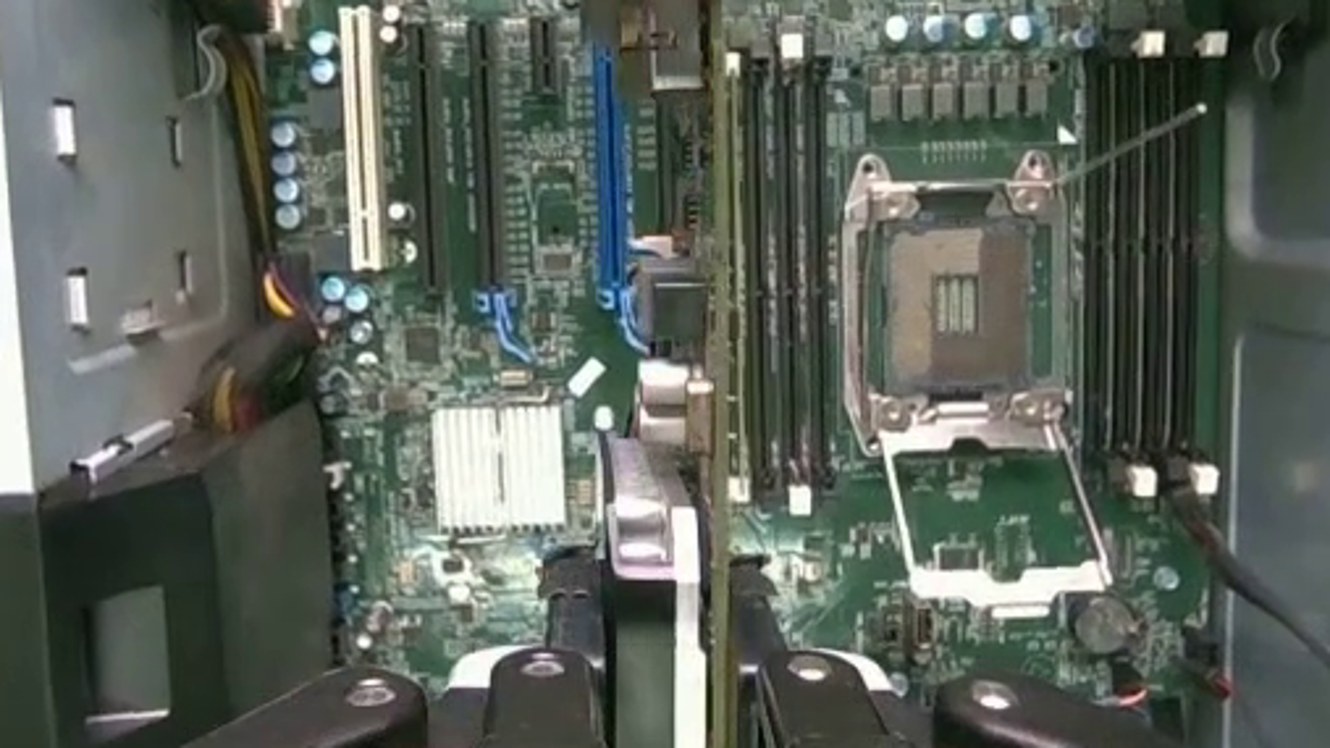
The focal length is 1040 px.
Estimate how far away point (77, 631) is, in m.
0.221
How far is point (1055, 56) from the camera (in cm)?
34.6
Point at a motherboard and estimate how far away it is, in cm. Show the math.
Pixel: (971, 53)
Edges: (298, 260), (1216, 248)
Span in pixels = sqrt((1216 - 298)**2 + (260 - 248)**2) = 918 px
Physical span ~ 31.3 cm
Distance = focal length * physical span / span in pixels = 1040 * 31.3 / 918 = 35.5 cm
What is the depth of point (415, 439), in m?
0.359
